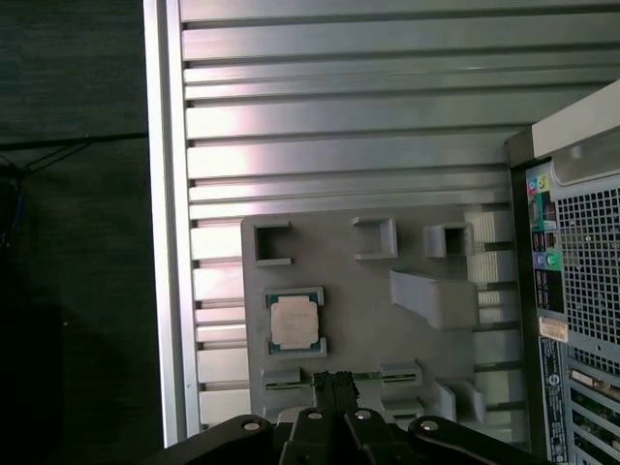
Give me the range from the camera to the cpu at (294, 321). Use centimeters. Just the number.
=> 35.4
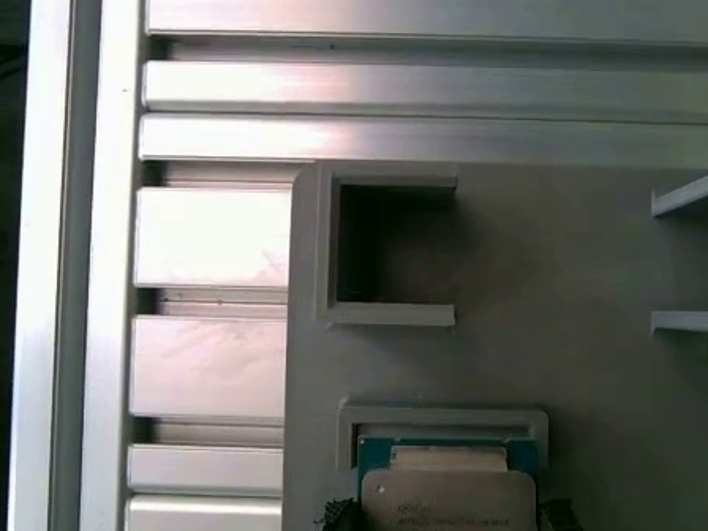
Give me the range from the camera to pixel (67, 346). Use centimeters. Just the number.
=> 20.3
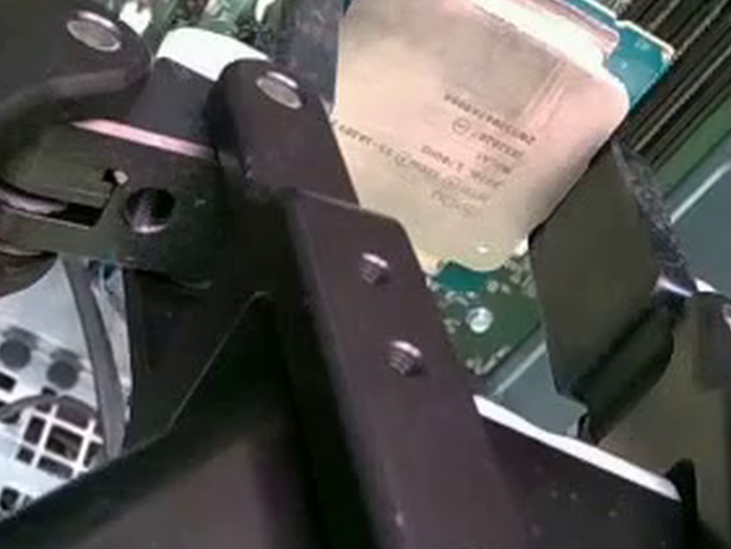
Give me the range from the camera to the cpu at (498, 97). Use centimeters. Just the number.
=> 14.3
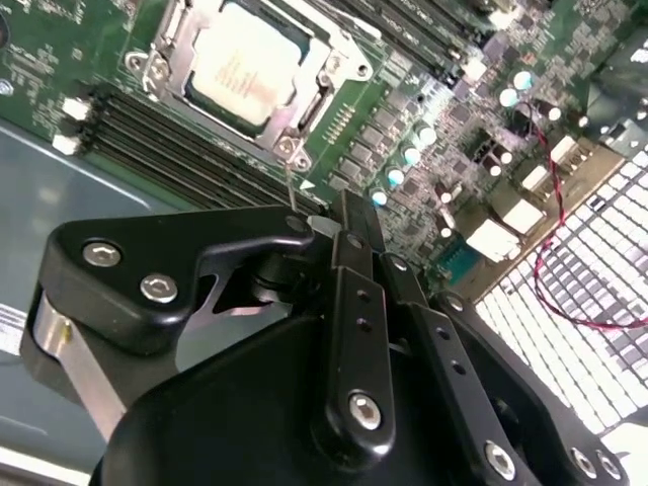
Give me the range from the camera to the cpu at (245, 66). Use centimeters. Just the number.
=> 18.4
